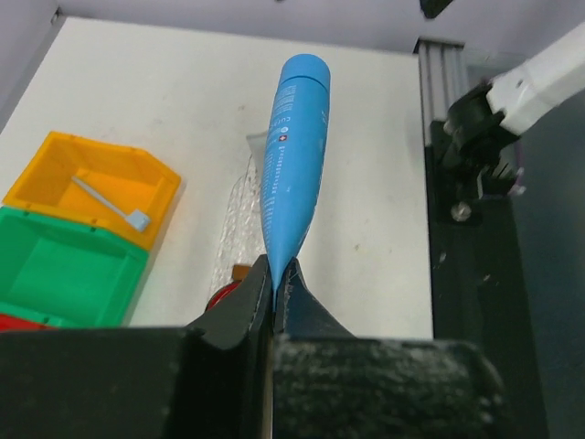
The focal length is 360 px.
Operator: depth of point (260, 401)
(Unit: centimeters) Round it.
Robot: About 7 cm from the camera.
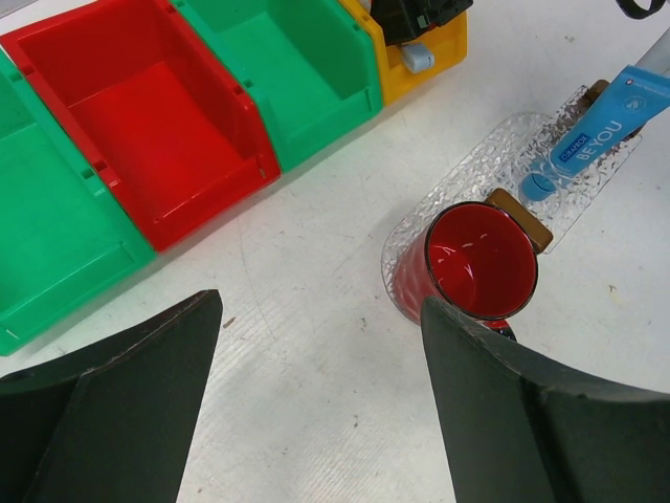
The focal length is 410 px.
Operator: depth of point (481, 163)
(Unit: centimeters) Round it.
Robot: About 42 cm from the camera.
